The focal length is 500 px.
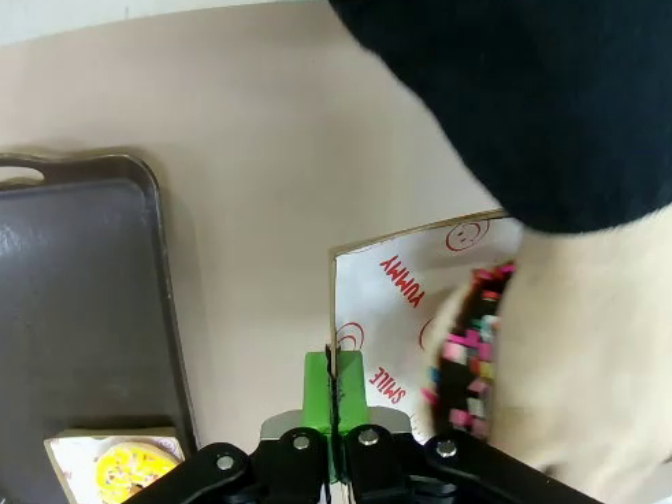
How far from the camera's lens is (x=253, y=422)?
0.42m

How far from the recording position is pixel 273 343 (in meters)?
0.40

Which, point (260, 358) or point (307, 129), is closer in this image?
point (307, 129)

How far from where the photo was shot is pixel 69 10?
0.32 metres

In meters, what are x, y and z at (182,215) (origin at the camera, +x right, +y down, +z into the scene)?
(-0.118, -0.027, 0.368)

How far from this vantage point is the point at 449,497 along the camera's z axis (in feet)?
0.32

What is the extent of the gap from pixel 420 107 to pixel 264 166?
0.417 feet

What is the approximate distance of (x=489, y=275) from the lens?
0.566ft

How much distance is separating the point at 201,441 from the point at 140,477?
0.07 m

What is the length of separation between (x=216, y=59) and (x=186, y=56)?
0.077ft

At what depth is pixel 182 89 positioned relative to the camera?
0.35 metres

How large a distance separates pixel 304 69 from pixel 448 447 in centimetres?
30.8

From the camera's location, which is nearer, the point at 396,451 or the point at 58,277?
the point at 396,451

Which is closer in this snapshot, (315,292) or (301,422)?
(301,422)

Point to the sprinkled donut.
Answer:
(470, 354)

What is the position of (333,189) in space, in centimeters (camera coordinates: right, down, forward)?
(-0.2, -4.7, 37.3)

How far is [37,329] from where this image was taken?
1.233ft

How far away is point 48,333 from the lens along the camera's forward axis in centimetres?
37.7
